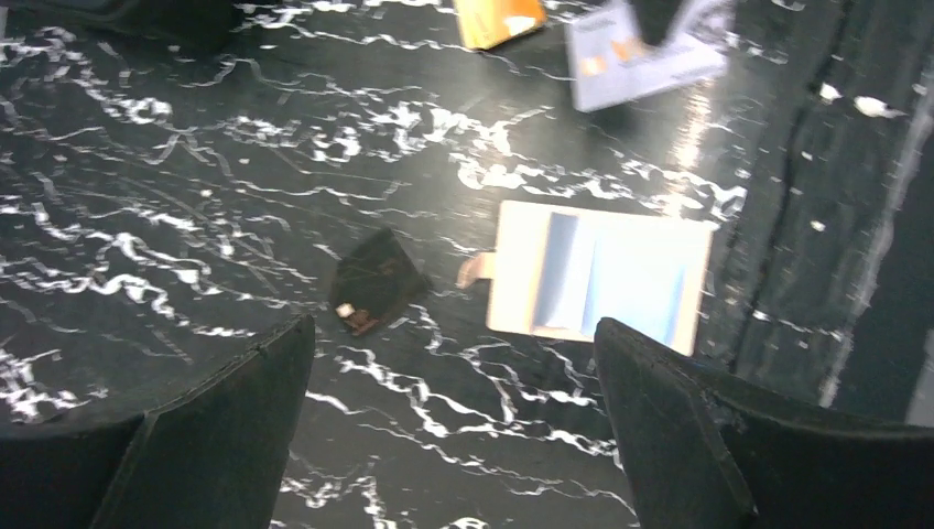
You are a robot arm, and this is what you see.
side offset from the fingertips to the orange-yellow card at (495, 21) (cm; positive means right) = 3
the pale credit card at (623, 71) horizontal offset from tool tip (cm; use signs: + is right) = 10
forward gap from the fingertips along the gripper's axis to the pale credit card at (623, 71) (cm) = 18
